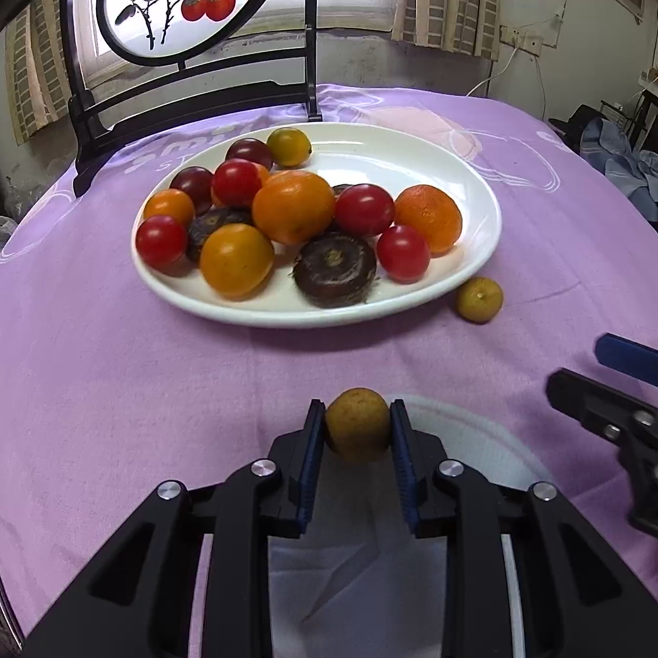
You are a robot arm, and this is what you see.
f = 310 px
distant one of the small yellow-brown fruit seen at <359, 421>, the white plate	the white plate
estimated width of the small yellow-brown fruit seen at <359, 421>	22 mm
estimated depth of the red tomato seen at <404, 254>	152 mm
